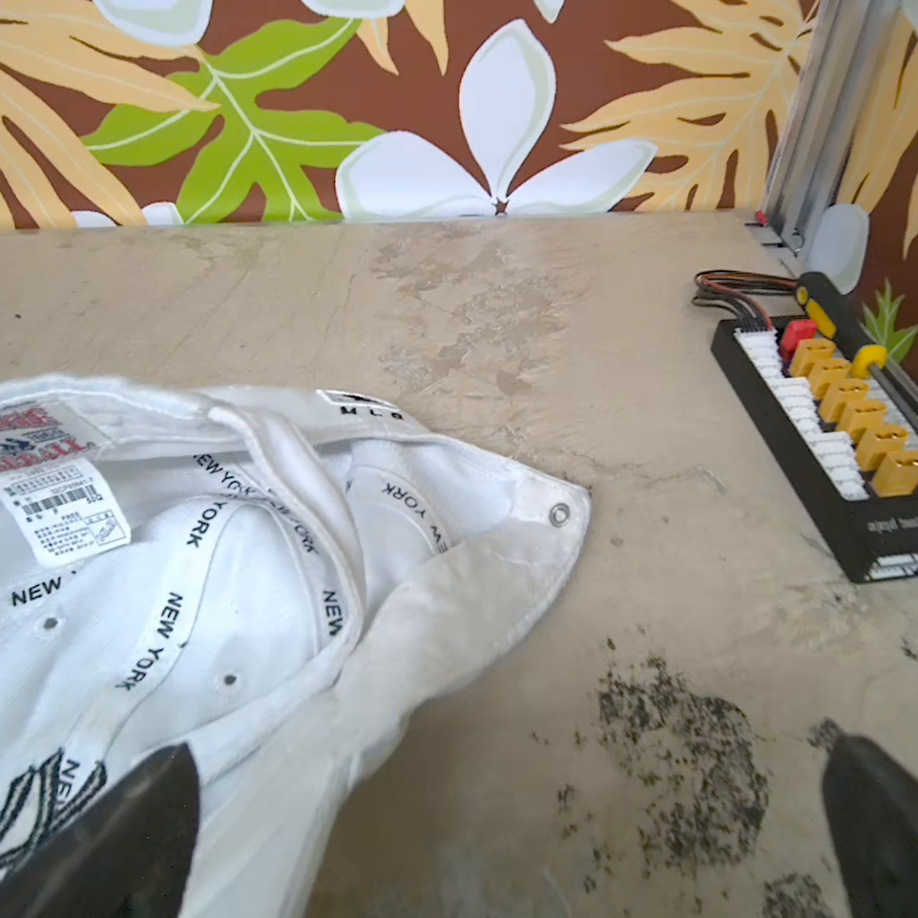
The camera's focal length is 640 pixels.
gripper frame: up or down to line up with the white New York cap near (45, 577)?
Down.

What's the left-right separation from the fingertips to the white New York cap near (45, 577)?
Left by 6.0 inches.

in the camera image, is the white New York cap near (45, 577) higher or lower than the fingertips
Higher.

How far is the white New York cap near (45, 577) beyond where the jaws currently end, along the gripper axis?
4.0 inches.

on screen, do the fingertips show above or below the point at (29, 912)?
Above.

